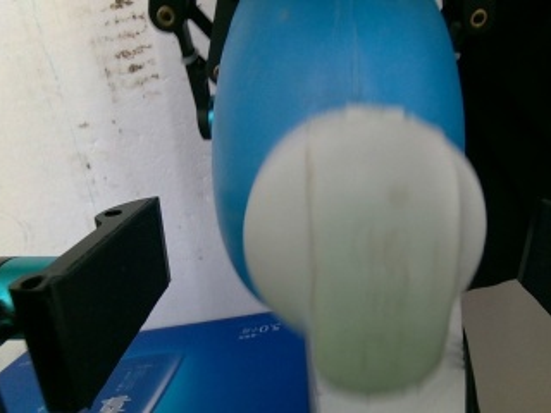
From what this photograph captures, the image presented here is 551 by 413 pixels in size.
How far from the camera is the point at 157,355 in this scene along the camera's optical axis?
29.5 cm

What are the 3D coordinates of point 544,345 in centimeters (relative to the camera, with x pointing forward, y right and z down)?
(101.2, 78.4, 40.4)

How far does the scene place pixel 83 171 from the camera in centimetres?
31.3

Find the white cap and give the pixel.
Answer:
[362, 246]

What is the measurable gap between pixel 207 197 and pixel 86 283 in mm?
245

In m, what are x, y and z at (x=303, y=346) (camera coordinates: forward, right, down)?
(0.269, 0.021, 0.101)

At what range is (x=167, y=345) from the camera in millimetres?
308

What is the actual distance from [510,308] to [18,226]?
1.132m

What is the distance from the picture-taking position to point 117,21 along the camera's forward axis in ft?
0.944

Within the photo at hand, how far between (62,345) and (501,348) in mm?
1243

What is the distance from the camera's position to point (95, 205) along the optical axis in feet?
1.046

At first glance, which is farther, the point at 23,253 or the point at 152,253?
the point at 23,253

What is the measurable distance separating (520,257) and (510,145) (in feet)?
0.397

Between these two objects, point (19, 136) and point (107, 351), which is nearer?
point (107, 351)

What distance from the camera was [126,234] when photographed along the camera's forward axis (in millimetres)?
83

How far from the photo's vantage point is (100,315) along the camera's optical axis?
7.3cm

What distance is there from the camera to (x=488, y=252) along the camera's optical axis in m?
0.383

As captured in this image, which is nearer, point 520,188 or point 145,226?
point 145,226
